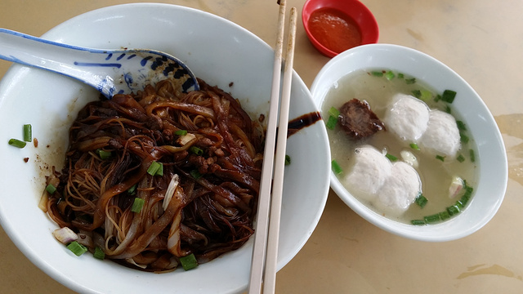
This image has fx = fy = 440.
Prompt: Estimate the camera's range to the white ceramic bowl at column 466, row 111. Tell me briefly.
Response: About 28.7 centimeters from the camera.

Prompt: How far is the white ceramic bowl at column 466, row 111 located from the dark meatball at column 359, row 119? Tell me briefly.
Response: Approximately 7.2 centimeters.

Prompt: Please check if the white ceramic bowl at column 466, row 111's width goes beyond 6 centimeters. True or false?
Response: True

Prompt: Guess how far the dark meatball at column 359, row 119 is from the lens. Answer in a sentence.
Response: Its depth is about 27.8 centimeters.

